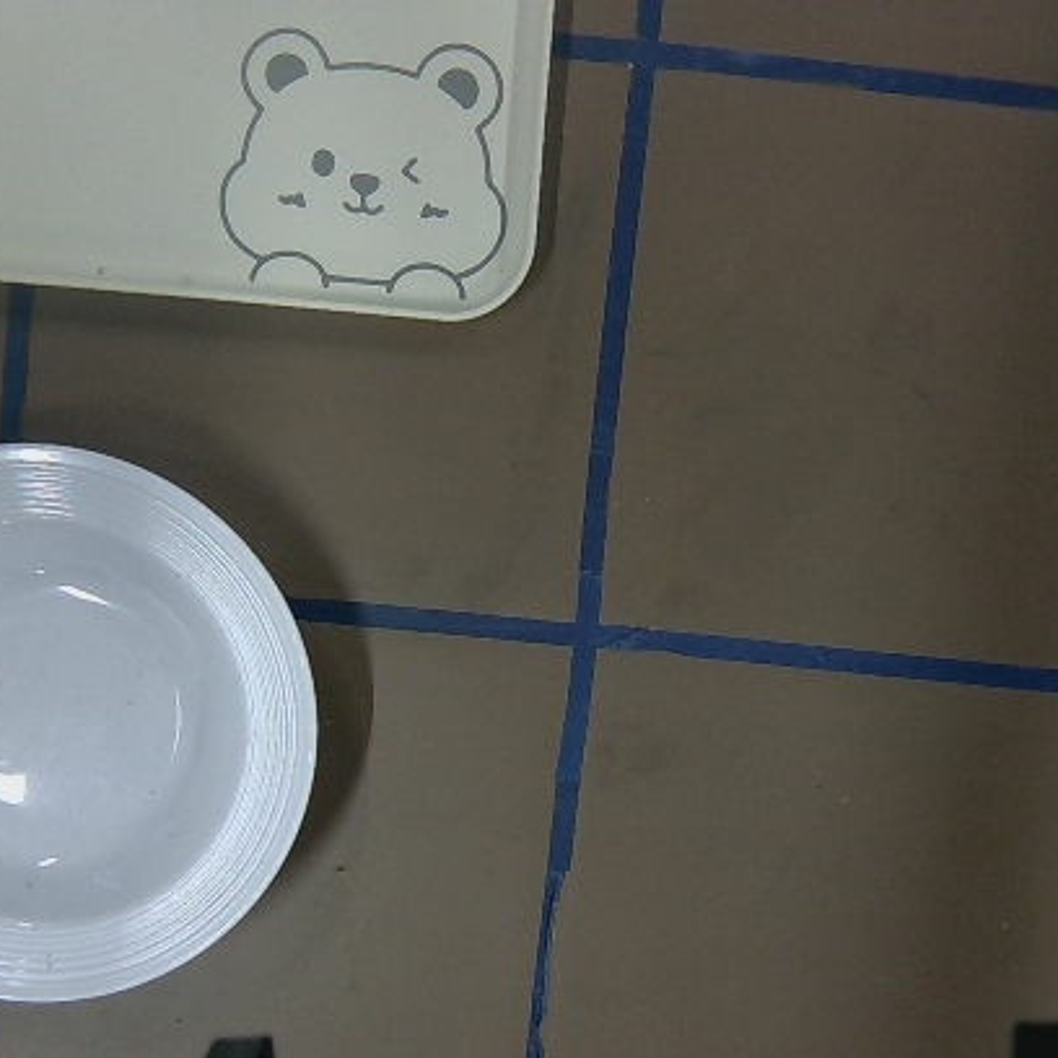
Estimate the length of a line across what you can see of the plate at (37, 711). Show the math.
Real size ≈ 22.3 cm
Edges: (33, 447), (33, 999)
Apparent size = 999 - 447 = 552 px
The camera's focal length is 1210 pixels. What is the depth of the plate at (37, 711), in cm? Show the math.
Distance = focal length · real size / apparent size = 1210 · 22.3 / 552 = 48.9 cm
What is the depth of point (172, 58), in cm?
48.6
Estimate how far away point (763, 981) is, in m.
0.525
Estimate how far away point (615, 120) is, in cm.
49.4
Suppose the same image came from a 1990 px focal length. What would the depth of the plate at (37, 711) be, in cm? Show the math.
Distance = focal length · real size / apparent size = 1990 · 22.3 / 552 = 80.4 cm
